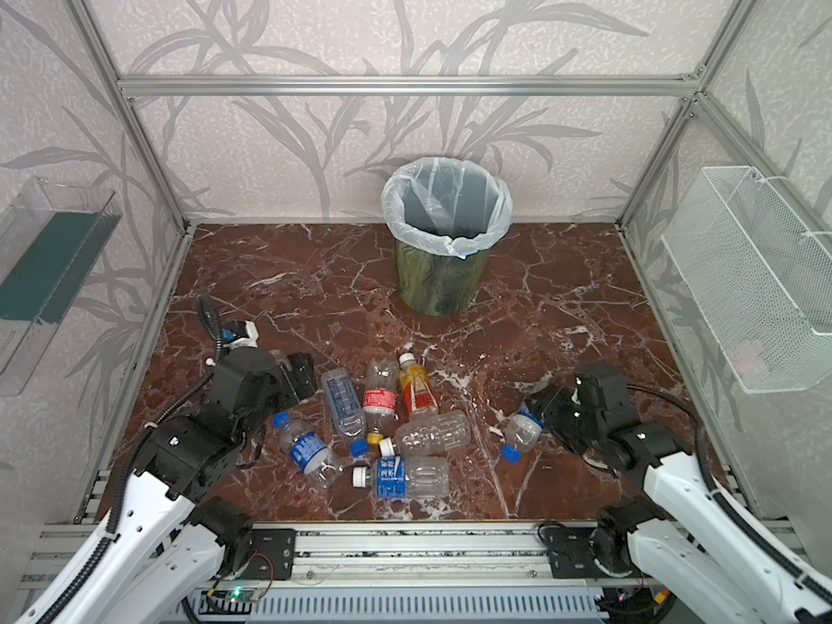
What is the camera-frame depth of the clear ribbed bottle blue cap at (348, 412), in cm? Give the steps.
True span ≈ 17.4 cm
Edges: (335, 366), (361, 457)
Span in pixels = √((361 − 335)² + (457 − 366)²) = 95 px
Focal length ≈ 470 px
Depth = focal length × true span / span in pixels = 470 × 17.4 / 95 = 86.1 cm
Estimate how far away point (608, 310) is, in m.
1.069
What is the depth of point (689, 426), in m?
0.898
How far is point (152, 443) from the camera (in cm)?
50.4
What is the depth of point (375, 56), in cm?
94.9
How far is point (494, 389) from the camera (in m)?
0.941
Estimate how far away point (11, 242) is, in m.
0.726
